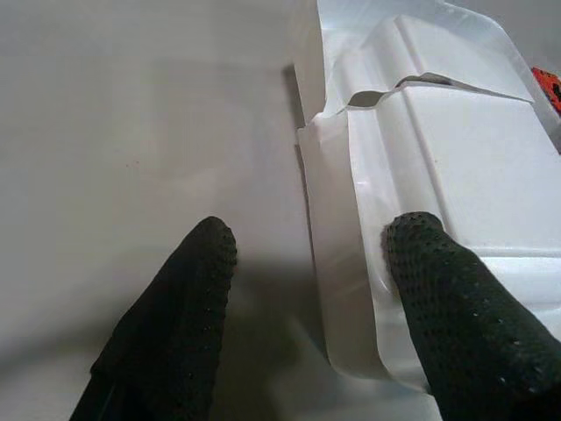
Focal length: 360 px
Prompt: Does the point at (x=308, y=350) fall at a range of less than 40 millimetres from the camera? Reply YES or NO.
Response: NO

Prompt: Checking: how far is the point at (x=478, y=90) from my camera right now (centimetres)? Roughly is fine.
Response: 13 centimetres

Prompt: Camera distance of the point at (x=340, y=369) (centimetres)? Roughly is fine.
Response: 10 centimetres

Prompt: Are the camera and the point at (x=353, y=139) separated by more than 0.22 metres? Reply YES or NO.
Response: NO

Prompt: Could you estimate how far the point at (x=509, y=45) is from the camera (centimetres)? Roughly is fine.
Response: 15 centimetres

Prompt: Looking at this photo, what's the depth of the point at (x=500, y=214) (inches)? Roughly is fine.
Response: 4 inches

